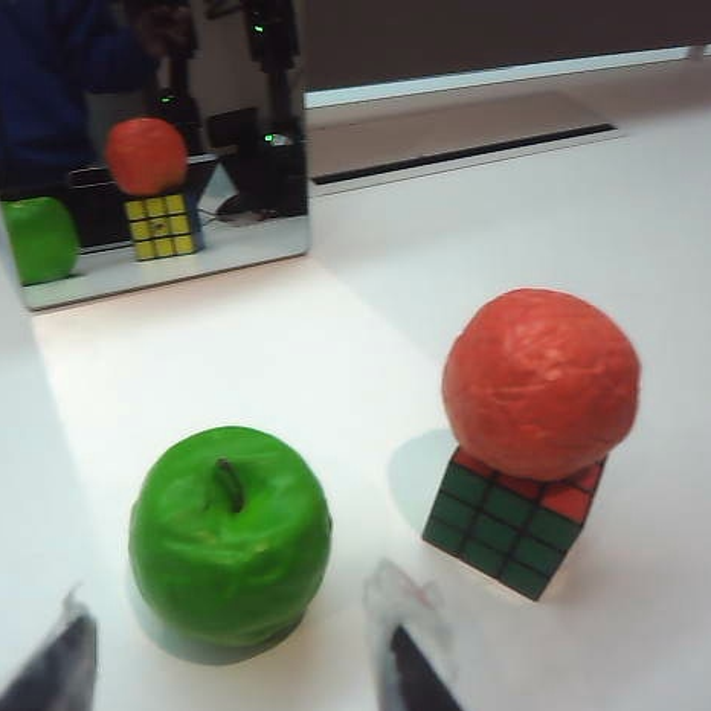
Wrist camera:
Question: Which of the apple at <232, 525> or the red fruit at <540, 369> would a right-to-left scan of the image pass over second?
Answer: The apple.

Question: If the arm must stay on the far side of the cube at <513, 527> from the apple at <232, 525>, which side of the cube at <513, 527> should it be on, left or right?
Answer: Right.

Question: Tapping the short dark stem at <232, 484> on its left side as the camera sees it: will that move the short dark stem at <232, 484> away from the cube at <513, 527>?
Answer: No.

